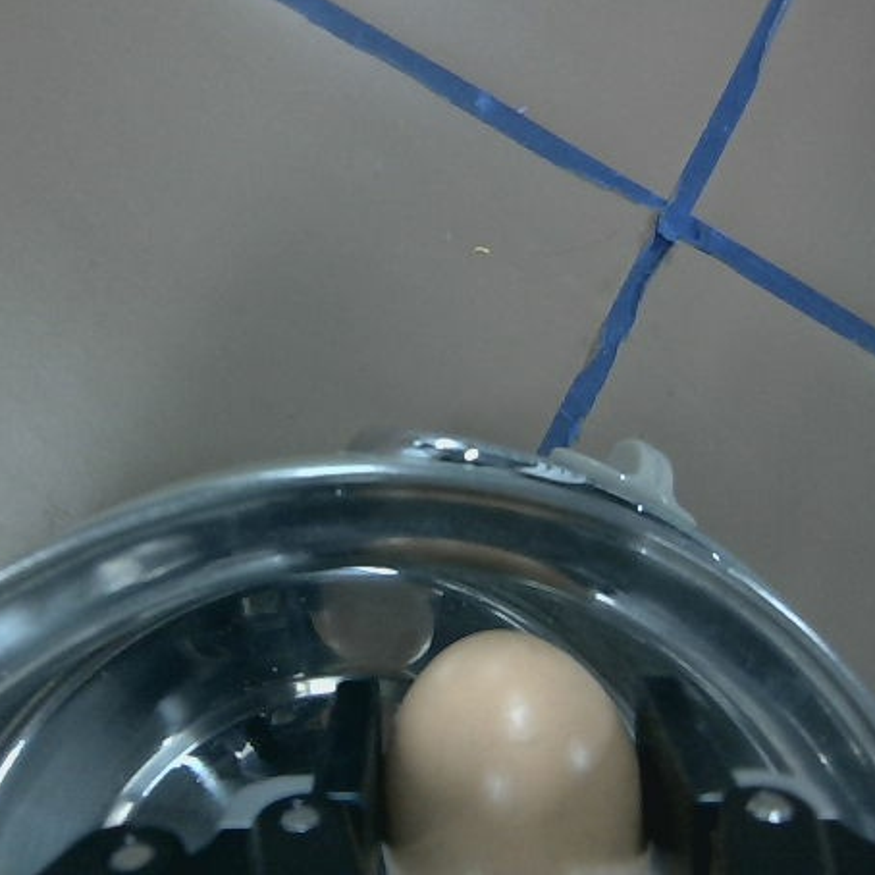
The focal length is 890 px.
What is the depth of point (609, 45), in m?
0.311
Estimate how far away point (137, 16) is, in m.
0.280
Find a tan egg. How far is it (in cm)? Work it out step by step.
Location: (511, 760)
Edges: (388, 752), (635, 752)
Size in pixels = 635 − 388 = 247 px
Physical size ≈ 4.1 cm
Distance = focal length × physical size ÷ size in pixels = 890 × 4.1 ÷ 247 = 14.8 cm
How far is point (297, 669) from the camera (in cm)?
22.0
